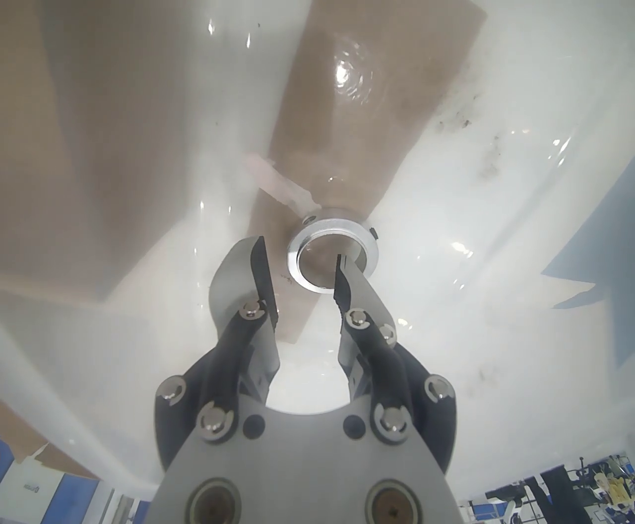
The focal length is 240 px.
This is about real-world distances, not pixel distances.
Pixel [470, 132] and pixel [318, 386] are 23.7 centimeters apart.
Measured from the camera, pixel [450, 342] is 18.9 centimeters away.
Pixel [457, 230] sits 13.4 centimeters from the camera.
